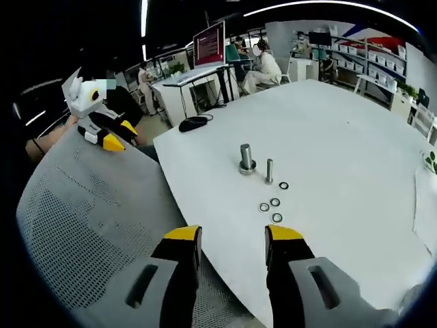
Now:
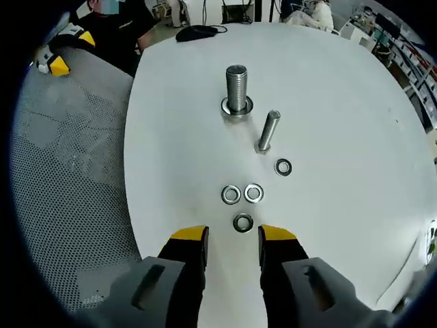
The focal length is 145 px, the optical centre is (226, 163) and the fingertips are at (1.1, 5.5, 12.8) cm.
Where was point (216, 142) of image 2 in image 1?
[243, 187]
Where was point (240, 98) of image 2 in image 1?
[249, 161]
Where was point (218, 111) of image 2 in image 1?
[236, 171]
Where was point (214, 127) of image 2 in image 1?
[238, 180]
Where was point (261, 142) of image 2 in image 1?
[268, 178]
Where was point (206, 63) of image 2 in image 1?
[213, 145]
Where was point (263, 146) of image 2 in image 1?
[269, 180]
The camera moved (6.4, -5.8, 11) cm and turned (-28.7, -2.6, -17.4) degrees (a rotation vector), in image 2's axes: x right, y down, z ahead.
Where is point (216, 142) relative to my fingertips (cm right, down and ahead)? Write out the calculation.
Same point in image 1: (243, 187)
Lens distortion: small
Without the rotation = (243, 187) rotated by (28.7, 2.6, 17.4) degrees = (254, 119)
Shift in x = 254 - 216 = 38 px
Pixels from centre = 254 - 226 = 28 px
Depth = (focal length · move right - pixels from centre · move ahead) / shift = (145 · 6.4 - 28 · 11) / 38 = (928 - 308) / 38 = 620 / 38 = 16.3 cm
Right of the camera = (x - centre x) · depth / focal length = (216 - 226) · 16.3 / 145 = -1.1 cm
Down from the camera = (y - centre y) · depth / focal length = (142 - 163) · 16.3 / 145 = -2.4 cm
From the fingertips = (right, down, depth) - fingertips = (-1.1, -2.4, 16.3) - (1.1, 5.5, 12.8) = (-2.2, -7.9, 3.5) cm
Between the fingers? no
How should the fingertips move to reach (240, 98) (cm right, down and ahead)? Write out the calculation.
Same point in image 1: (249, 161)
Lens distortion: small
Without the rotation = (249, 161) rotated by (28.7, 2.6, 17.4) degrees = (271, 92)
Shift in x = 271 - 240 = 31 px
Pixels from centre = 271 - 226 = 45 px
Depth = (focal length · move right - pixels from centre · move ahead) / shift = (145 · 6.4 - 45 · 11) / 31 = (928 - 495) / 31 = 433 / 31 = 14.0 cm
Right of the camera ≈ 1.4 cm
Down from the camera ≈ -6.9 cm
From the fingertips = (right, down, depth) - fingertips = (1.4, -6.9, 14.0) - (1.1, 5.5, 12.8) = (0.3, -12.4, 1.2) cm
Between the fingers? no
